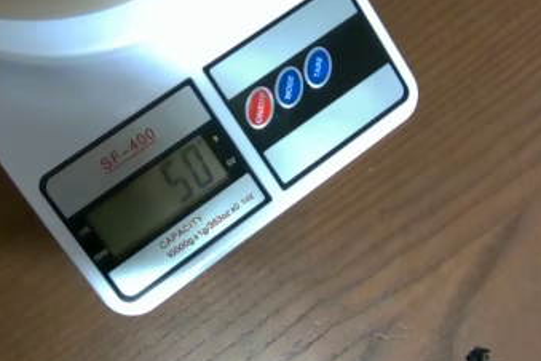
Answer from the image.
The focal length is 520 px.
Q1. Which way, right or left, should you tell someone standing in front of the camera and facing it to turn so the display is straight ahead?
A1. right

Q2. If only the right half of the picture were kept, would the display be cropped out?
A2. yes

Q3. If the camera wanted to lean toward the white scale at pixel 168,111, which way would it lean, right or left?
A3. left

